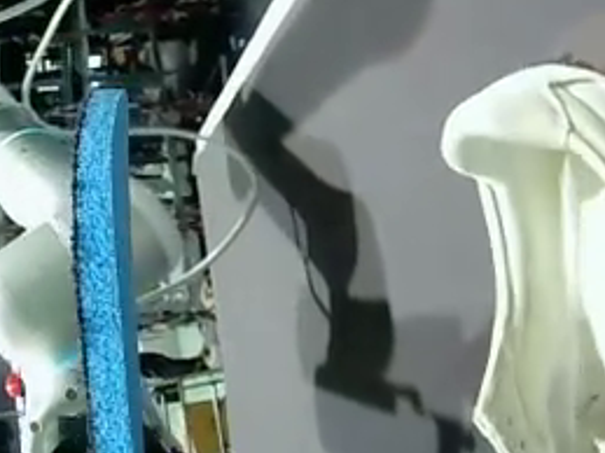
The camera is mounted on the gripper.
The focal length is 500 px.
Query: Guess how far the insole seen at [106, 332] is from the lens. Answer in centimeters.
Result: 7.3 centimeters
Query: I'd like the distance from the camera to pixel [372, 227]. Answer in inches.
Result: 17.1 inches
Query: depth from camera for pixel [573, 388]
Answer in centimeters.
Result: 19.2 centimeters
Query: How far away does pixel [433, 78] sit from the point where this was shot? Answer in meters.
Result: 0.340 meters
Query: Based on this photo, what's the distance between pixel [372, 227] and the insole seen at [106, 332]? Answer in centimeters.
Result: 37.3 centimeters
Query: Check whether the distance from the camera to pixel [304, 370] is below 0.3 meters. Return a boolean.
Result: false
